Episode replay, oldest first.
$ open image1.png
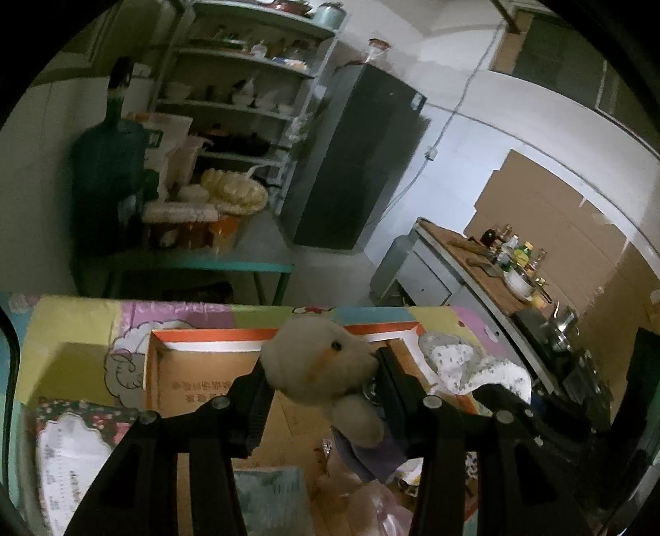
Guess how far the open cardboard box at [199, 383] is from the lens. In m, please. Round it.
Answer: 0.2 m
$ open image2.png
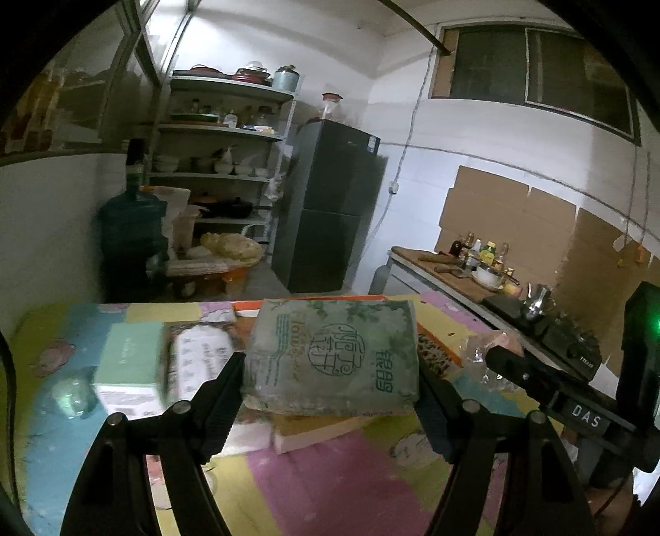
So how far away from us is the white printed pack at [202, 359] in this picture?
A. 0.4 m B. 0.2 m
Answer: B
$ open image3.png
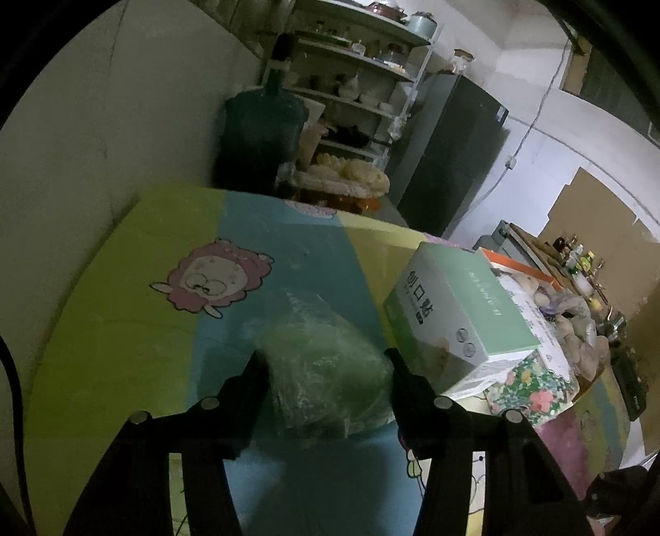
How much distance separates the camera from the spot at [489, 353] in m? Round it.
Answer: 0.1 m
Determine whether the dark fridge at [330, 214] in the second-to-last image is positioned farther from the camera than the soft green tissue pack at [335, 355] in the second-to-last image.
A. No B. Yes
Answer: B
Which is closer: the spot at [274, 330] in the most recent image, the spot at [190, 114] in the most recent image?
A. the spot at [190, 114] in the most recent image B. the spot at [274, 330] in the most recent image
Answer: B
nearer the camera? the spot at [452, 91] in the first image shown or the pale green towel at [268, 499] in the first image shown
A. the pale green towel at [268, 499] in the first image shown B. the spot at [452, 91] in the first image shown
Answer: A
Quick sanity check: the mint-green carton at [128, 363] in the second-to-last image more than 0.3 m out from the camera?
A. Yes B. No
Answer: B
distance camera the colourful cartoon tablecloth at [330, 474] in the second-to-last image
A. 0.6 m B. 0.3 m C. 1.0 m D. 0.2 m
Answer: D
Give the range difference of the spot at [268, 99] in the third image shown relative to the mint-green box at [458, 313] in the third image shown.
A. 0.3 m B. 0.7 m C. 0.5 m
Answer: C
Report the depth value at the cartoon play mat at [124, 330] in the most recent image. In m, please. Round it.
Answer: 0.1 m
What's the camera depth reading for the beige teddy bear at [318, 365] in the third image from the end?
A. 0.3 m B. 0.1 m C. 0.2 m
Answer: B
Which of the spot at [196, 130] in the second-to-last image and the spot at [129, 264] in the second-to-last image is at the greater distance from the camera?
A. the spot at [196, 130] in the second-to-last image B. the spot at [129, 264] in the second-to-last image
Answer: A
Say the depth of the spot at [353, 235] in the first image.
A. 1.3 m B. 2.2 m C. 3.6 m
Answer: B
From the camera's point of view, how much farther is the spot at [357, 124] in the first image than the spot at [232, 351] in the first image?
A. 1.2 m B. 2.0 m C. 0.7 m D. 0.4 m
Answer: A
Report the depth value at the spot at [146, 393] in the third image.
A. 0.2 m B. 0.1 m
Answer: B
